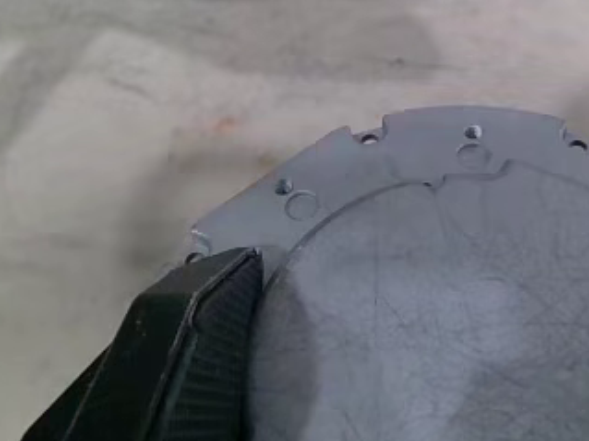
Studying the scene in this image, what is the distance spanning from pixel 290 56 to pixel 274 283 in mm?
75

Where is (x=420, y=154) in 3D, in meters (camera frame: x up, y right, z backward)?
(0.010, 0.020, -0.111)

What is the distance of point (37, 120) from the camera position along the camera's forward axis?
165 millimetres

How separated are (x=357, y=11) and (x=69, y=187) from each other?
73 mm

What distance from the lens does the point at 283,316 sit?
9.8 cm

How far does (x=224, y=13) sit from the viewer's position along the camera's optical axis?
0.171 metres

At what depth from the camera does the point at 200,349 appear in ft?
0.253

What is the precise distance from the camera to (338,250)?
102 mm

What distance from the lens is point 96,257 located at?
5.76 inches

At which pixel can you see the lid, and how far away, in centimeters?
[471, 349], 8.9 centimeters

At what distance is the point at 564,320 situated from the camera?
90 mm

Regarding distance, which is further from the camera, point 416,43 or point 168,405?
point 416,43

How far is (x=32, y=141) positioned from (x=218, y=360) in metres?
0.097

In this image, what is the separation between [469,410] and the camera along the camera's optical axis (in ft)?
0.280

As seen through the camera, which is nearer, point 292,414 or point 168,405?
point 168,405

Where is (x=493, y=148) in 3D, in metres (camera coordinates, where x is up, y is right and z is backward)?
(0.011, 0.031, -0.109)

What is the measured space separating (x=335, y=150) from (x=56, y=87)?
3.17 inches

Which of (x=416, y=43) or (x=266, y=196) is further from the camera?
(x=416, y=43)
